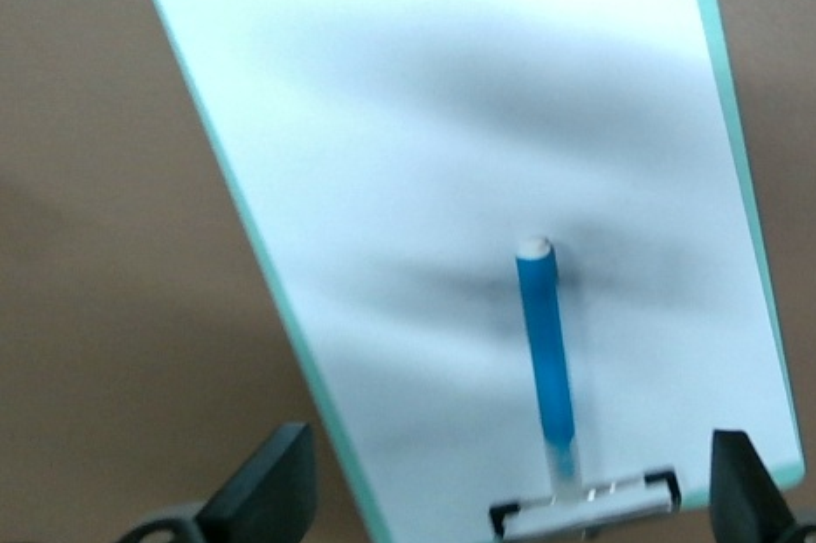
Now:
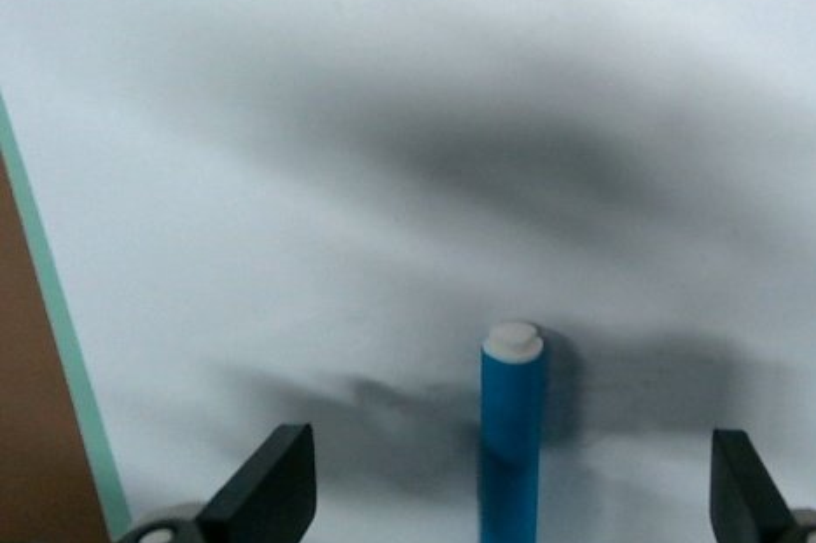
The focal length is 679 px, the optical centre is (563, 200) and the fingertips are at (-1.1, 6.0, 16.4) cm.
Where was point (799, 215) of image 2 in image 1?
[685, 139]
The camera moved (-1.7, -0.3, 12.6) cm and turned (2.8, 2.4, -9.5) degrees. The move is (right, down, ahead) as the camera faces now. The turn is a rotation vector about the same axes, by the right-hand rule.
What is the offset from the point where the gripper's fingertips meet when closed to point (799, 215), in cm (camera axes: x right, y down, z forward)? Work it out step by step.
Same point in image 1: (685, 139)
Lens distortion: small
With the camera's turn undone = (685, 139) rotated by (-2.8, -2.4, 9.5) degrees = (661, 191)
Parallax in x = 661 - 799 = -138 px
Pixels from centre = 661 - 563 = 98 px
Depth = (focal length * move right - pixels from centre * move ahead) / parallax = (679 * (-1.7) - 98 * 12.6) / (-138) = (-1154.3 - 1234.8) / (-138) = -2389.1 / (-138) = 17.3 cm
Right of the camera = (x - centre x) * depth / focal length = (799 - 563) * 17.3 / 679 = 6.0 cm
Down from the camera = (y - centre y) * depth / focal length = (215 - 200) * 17.3 / 679 = 0.4 cm
Offset = (right, down, depth) - fingertips = (6.0, 0.4, 17.3) - (-1.1, 6.0, 16.4) = (7.1, -5.6, 0.9) cm
Between the fingers? no
